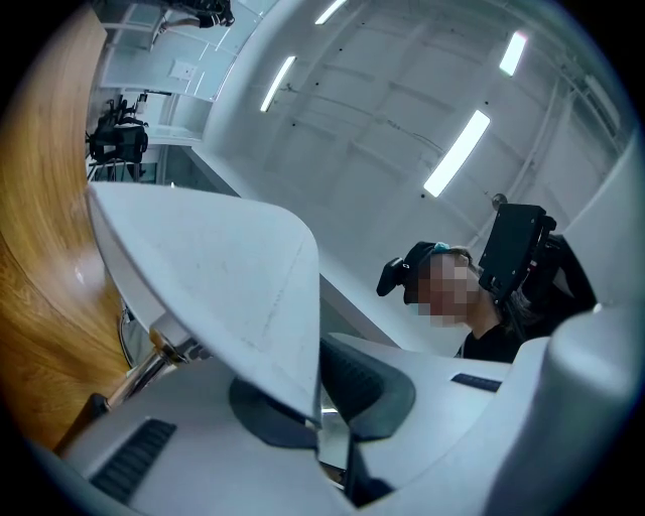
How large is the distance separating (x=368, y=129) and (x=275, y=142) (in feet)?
6.65

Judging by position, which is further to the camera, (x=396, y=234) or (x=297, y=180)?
(x=297, y=180)

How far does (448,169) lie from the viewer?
110.2 centimetres

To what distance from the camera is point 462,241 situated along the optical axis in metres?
1.76

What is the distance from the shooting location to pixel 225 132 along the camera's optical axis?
249.3 cm

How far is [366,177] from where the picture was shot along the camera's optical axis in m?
2.30

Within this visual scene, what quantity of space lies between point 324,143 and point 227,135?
229.9 cm

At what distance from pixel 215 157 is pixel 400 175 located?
3.66 metres

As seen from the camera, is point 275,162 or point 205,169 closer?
point 205,169

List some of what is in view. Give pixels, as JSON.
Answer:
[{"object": "ceiling strip lights", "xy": [459, 151]}]

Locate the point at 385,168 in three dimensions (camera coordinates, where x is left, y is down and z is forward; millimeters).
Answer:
(-1008, -1414, 2110)

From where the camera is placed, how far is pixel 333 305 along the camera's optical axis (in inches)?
58.32

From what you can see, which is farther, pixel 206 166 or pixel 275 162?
pixel 275 162

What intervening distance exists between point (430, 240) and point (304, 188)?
244.7cm

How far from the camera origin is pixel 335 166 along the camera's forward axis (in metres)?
2.50

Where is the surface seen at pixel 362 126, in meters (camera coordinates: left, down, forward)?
(-0.683, -2.224, 2.054)

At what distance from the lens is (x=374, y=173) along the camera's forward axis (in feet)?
7.29

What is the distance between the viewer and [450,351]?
1575 millimetres
